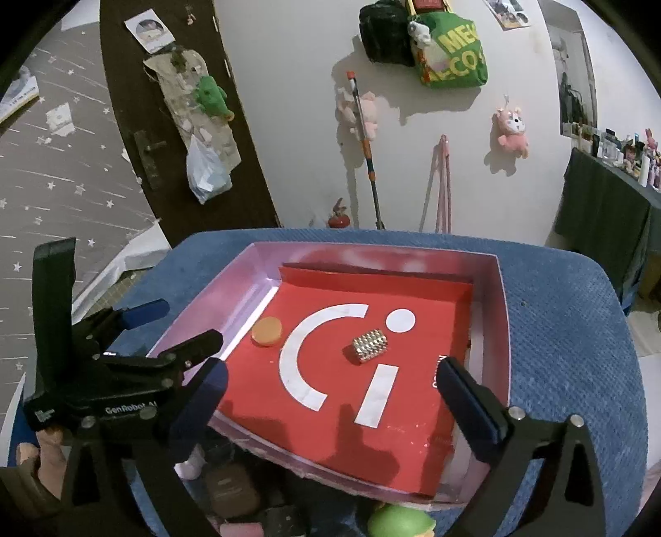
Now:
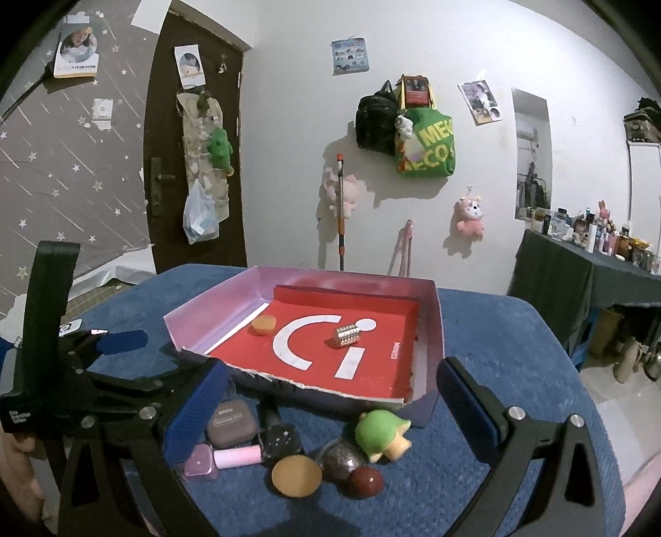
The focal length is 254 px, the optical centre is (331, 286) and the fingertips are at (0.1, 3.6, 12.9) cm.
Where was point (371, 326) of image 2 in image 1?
[408, 324]
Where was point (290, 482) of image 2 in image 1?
out of view
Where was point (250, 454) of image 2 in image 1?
[253, 532]
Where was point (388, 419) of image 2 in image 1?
[408, 526]
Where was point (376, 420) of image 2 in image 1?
[392, 525]
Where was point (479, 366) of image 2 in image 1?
[544, 392]
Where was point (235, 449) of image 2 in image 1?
[238, 524]
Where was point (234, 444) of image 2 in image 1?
[237, 517]
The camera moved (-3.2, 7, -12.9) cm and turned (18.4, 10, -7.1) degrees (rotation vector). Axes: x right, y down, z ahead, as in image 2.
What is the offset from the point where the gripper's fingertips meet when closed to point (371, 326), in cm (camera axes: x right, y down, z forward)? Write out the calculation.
Match in image 1: (408, 324)
Lens distortion: small
Corrected for the turn = (408, 324) rotated by (-18.4, -10, 7.1) degrees = (356, 419)
Shift in y = 419 - 326 = 93 px
Pixels from centre = 419 - 286 = 133 px
Depth = (focal length × move down - pixels from centre × move ahead) / shift = (254 × 7 - 133 × (-12.9)) / 93 = (1778 - (-1715.7)) / 93 = 3493.7 / 93 = 37.6 cm
Right of the camera ≈ 6.1 cm
Down from the camera ≈ 6.0 cm
Offset = (right, down, depth) - fingertips = (6.1, 6.0, 37.6) - (0.1, 3.6, 12.9) = (6.0, 2.4, 24.7) cm
If I closed now, would that point be between the fingertips? no
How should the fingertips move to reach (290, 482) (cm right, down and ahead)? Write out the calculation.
Match in image 1: out of view, so can't triangulate
Depth ≈ 14.5 cm
Right of the camera ≈ -3.0 cm
Down from the camera ≈ 14.5 cm
Offset = (right, down, depth) - fingertips = (-3.0, 14.5, 14.5) - (0.1, 3.6, 12.9) = (-3.1, 10.9, 1.6) cm
If I closed now, would that point be between the fingertips? no
